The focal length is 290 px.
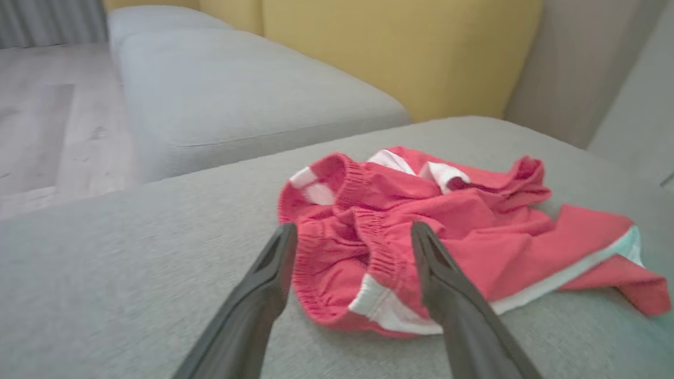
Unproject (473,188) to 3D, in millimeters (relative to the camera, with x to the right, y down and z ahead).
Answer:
(116, 0, 240)

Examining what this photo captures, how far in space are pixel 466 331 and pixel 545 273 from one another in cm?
16.9

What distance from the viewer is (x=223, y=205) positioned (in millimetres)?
269

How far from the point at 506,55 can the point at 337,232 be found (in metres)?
0.742

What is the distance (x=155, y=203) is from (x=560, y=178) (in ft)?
1.538

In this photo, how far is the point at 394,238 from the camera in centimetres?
17.7

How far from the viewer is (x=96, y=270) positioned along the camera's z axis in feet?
0.656

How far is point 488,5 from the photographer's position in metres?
0.601

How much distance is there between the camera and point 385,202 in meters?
0.226

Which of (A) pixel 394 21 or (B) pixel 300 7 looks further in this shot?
(B) pixel 300 7

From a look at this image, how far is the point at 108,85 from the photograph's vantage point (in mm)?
1694

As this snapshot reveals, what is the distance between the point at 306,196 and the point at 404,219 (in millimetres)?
84

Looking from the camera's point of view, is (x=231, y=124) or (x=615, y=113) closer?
(x=231, y=124)

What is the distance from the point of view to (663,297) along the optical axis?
0.612 ft

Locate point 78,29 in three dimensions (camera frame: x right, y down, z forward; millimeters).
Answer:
(-2240, -1393, 2599)

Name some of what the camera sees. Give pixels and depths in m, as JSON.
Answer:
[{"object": "elastic waistband", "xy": [353, 267], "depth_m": 0.178}]

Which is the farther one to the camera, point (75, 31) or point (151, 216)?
point (75, 31)

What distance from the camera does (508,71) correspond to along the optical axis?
2.429 feet
